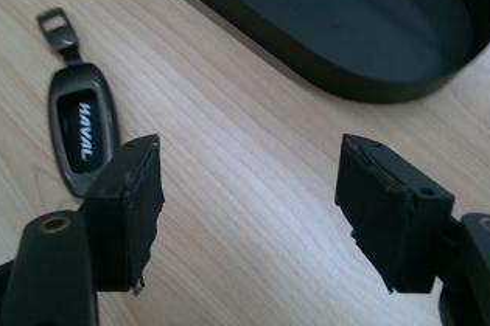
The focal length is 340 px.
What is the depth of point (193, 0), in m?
0.26
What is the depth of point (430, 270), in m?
0.07
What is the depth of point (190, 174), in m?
0.21
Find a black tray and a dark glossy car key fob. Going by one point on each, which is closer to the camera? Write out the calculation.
Black tray: pixel (375, 20), depth ≈ 24.7 cm
Dark glossy car key fob: pixel (81, 110), depth ≈ 20.9 cm
Compare the depths: 20.9 < 24.7
Answer: dark glossy car key fob
